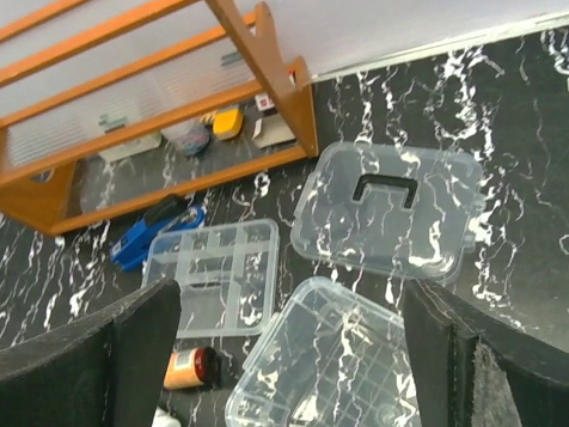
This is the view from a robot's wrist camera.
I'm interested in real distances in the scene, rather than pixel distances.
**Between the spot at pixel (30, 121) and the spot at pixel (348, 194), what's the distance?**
50.8 centimeters.

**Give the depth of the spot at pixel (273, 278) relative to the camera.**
61.1 centimeters.

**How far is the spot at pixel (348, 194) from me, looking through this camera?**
62.9 centimeters.

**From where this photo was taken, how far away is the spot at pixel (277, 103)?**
57.7 centimeters.

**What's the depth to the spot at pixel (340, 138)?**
68.1 centimeters.

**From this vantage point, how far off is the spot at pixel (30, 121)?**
75.6 centimeters.

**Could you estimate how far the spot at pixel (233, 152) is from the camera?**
75.6 centimeters.

